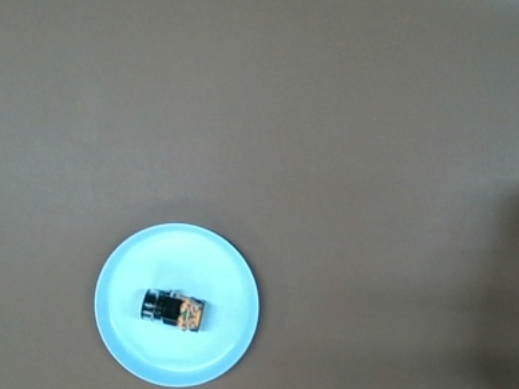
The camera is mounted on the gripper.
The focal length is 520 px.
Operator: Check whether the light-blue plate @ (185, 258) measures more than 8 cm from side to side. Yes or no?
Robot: Yes.
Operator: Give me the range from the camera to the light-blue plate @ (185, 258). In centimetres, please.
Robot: About 60 cm.
